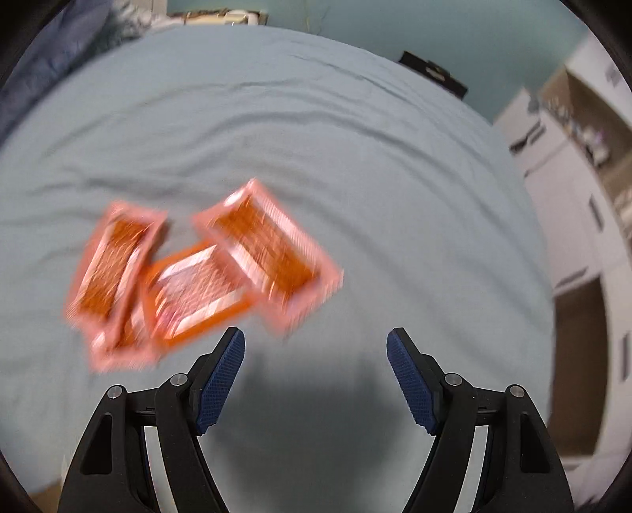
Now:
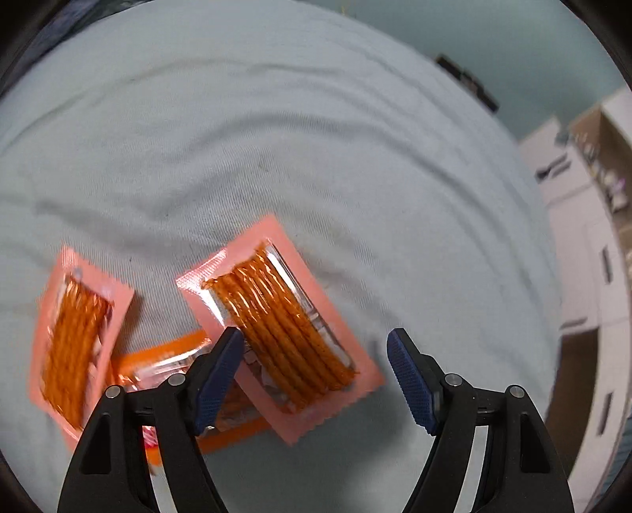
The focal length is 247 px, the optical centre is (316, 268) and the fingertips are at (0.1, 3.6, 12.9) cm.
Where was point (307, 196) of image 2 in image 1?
[279, 160]
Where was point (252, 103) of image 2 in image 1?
[235, 108]
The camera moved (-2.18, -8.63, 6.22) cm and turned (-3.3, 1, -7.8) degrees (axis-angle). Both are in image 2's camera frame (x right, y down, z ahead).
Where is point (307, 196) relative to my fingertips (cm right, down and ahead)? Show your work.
In image 1: (279, 160)
Lens distortion: too large to triangulate
Estimated depth ≈ 18.4 cm
Right of the camera = (x − centre x) × depth ÷ focal length = (307 − 316) × 18.4 ÷ 247 = -0.7 cm
Down from the camera = (y − centre y) × depth ÷ focal length = (196 − 268) × 18.4 ÷ 247 = -5.4 cm
Offset = (right, down, depth) − fingertips = (-0.7, -5.4, 18.4) − (0.1, 3.6, 12.9) = (-0.8, -9.0, 5.5) cm
Between the fingers? no
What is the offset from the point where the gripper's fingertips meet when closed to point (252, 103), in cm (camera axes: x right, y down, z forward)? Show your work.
In image 1: (235, 108)
Lens distortion: too large to triangulate
Estimated depth ≈ 19.4 cm
Right of the camera ≈ -6.2 cm
Down from the camera ≈ -16.1 cm
Offset = (right, down, depth) − fingertips = (-6.2, -16.1, 19.4) − (0.1, 3.6, 12.9) = (-6.3, -19.7, 6.5) cm
Between the fingers? no
